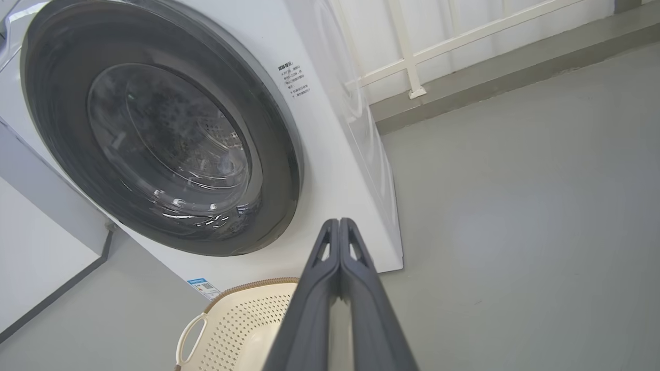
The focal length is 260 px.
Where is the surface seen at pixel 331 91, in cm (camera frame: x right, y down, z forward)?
(0.3, -13.4, 37.1)

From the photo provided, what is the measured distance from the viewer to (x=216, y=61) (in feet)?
0.998

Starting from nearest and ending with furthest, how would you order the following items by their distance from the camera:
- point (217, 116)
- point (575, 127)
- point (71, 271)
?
point (217, 116), point (575, 127), point (71, 271)

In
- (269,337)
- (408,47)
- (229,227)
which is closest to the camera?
(229,227)

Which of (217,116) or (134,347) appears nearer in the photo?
(217,116)

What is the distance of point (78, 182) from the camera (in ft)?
1.498

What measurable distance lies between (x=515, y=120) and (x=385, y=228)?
66.0 centimetres

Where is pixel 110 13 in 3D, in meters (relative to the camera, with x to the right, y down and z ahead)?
(-0.255, -0.200, 0.287)

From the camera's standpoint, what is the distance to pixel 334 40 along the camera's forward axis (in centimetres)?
50.2

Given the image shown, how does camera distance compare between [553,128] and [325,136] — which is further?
[553,128]

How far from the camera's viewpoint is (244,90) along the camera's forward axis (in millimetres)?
319

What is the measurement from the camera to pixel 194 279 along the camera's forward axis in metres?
0.664

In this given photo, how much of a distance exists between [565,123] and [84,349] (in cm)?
166.2

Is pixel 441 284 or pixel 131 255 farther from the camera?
pixel 131 255

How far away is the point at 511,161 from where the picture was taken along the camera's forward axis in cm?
68.2

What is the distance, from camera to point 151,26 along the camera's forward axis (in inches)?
11.58

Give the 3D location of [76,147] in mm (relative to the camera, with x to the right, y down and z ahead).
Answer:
(-438, -65, 435)

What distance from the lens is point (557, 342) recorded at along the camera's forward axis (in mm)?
357

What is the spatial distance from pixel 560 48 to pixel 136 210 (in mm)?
1370

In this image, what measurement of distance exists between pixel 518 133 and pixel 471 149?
13.9cm

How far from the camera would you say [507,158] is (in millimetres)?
700

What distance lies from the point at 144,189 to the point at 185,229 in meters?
0.111

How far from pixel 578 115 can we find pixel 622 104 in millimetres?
105
